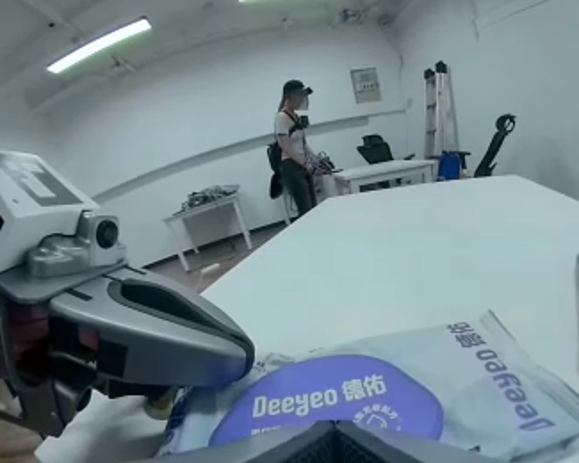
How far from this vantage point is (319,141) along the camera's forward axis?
4237 millimetres

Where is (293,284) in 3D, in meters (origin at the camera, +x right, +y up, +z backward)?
(0.004, -0.064, -0.329)

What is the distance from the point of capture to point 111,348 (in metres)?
0.11

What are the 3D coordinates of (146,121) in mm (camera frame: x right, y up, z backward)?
(-2149, 1685, -3917)

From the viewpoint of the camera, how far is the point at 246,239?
12.407 ft

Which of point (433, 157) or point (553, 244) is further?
point (433, 157)

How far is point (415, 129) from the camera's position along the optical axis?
4.06m

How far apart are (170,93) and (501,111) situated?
4343 millimetres

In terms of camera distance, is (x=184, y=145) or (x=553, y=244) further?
(x=184, y=145)

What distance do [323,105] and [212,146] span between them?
1772 millimetres

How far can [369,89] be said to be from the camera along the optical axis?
160.91 inches

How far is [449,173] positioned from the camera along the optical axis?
7.149ft

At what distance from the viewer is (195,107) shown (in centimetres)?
395.6

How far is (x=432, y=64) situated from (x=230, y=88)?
2879 mm

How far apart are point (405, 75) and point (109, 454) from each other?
16.772ft

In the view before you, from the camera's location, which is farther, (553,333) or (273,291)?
(273,291)

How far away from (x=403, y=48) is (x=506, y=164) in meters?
2.61

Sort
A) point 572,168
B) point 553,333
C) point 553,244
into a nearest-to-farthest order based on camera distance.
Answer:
point 553,333, point 553,244, point 572,168

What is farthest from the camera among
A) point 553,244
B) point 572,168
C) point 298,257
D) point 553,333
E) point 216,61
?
point 216,61

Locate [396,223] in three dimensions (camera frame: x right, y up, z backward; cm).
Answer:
(18.9, 1.9, -45.8)

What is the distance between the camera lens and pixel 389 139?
4.30m

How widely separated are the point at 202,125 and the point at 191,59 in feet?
3.32

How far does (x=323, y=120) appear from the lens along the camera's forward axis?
416.2cm
